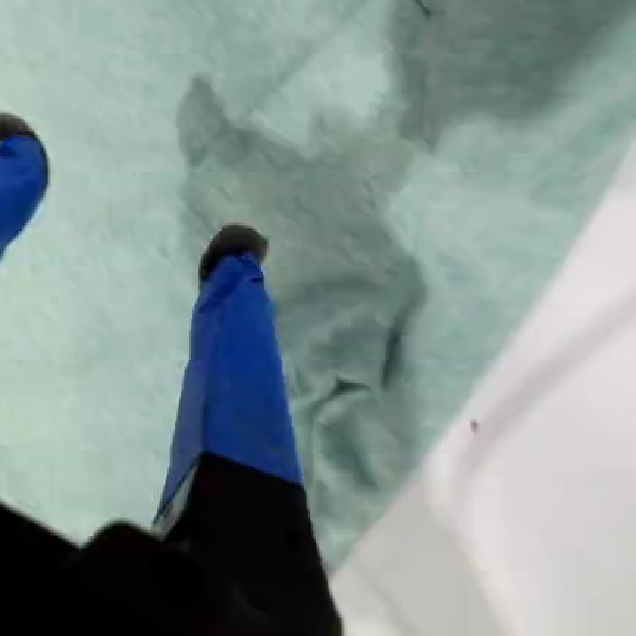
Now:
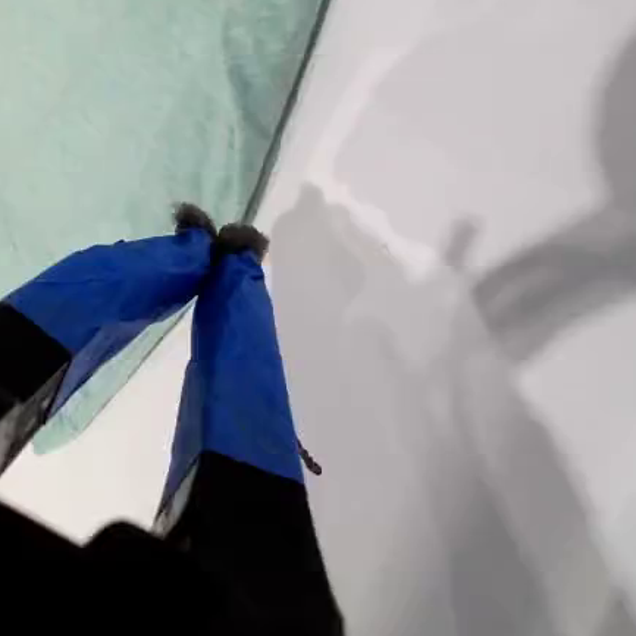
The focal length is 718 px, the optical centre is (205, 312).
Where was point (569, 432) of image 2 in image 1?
out of view
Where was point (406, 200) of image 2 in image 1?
[404, 568]
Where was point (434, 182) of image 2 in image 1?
[427, 567]
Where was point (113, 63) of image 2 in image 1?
[159, 347]
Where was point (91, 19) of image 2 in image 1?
[138, 296]
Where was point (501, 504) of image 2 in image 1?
out of view
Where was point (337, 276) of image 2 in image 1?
[340, 593]
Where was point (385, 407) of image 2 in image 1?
out of view
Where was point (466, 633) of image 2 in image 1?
out of view
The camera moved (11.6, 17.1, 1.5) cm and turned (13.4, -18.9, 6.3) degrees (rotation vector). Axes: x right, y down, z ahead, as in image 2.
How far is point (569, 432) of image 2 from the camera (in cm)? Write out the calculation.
In image 1: out of view, so can't triangulate
Estimated depth: about 16.5 cm
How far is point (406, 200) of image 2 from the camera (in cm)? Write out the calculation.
In image 1: (404, 568)
Lens distortion: small
Corrected for the turn = (404, 568) rotated by (-13.4, 18.9, -6.3) degrees = (799, 806)
Parallax in y = 806 - 200 = 606 px
Pixels from centre = 806 - 312 = 494 px
Depth = (focal length * move down - pixels from centre * move ahead) / parallax = (718 * 17.1 - 494 * 1.5) / 606 = (12277.8 - 741) / 606 = 11536.8 / 606 = 19.0 cm
